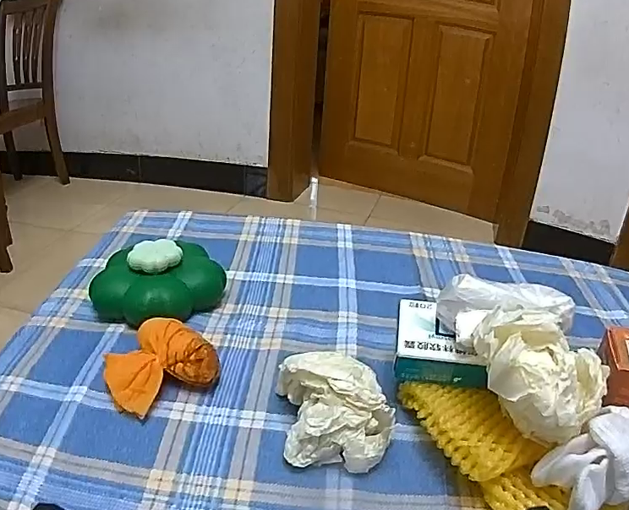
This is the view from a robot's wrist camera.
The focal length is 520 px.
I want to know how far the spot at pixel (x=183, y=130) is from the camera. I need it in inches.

80.2

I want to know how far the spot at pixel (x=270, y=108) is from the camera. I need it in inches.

75.2

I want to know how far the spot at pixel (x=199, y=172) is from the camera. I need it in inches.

82.5

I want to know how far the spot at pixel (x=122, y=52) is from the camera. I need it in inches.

76.2

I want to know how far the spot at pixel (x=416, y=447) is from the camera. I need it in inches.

9.9

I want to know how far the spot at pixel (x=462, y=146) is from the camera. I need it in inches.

77.9

